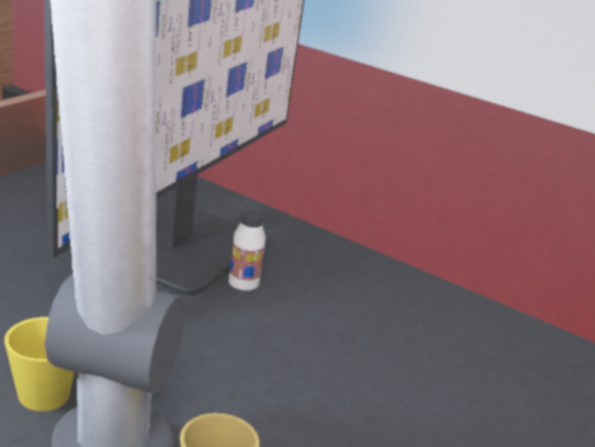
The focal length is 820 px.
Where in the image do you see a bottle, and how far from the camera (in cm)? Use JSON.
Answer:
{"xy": [247, 251], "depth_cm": 111.1}

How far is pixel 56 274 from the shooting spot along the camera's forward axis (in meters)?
1.102

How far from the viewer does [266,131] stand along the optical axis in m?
1.344

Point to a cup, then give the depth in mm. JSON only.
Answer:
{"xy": [36, 375], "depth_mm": 825}

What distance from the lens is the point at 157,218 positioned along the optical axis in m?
1.269

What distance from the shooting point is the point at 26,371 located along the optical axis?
0.823m

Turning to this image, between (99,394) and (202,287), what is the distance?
1.293 ft

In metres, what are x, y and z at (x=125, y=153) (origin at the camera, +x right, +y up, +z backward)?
(-0.126, 0.051, -0.595)

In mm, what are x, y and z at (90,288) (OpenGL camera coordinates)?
(-171, -53, -667)

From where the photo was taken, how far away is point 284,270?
3.944 feet

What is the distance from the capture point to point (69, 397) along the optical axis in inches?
34.76

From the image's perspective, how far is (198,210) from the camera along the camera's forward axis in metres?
1.313

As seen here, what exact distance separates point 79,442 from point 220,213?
614 mm

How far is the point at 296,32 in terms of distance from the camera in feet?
4.364
